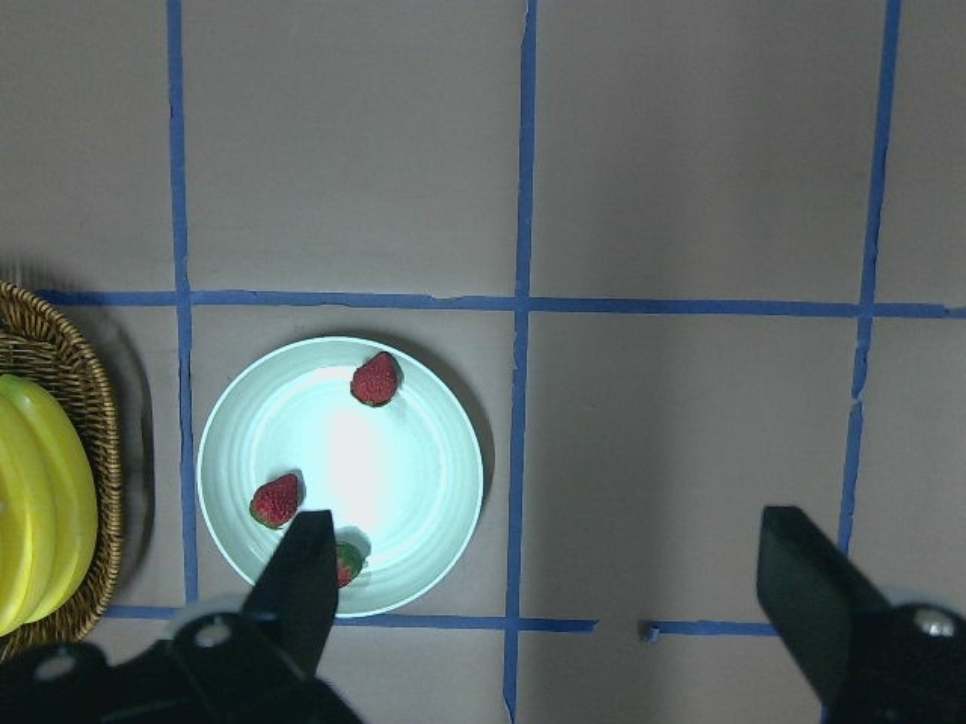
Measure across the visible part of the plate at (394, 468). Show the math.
Physical span ≈ 19.7 cm
Edge pixels: (207, 421), (475, 523)
Span in the image = sqrt((475 - 207)^2 + (523 - 421)^2) = 287 px
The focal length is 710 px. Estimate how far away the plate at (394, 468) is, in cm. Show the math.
Depth = focal length * physical span / span in the image = 710 * 19.7 / 287 = 48.7 cm
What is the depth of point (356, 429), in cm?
49.8
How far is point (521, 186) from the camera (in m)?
0.48
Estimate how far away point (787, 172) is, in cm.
47.8
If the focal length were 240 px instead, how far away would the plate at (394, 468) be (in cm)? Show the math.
Depth = focal length * physical span / span in the image = 240 * 19.7 / 287 = 16.5 cm
